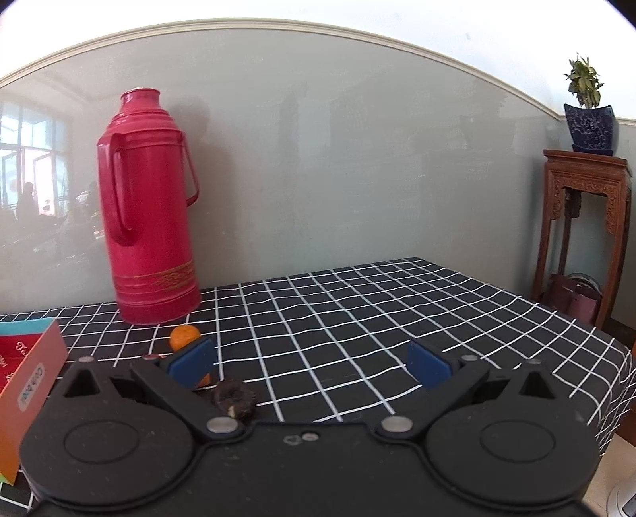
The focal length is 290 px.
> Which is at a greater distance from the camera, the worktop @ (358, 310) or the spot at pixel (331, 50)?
spot at pixel (331, 50)
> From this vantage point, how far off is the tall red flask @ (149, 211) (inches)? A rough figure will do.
14
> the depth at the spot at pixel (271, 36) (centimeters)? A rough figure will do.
47
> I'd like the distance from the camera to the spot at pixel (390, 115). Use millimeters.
594
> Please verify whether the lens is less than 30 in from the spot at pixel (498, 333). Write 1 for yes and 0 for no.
1
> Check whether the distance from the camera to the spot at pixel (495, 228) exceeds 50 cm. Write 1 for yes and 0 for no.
1
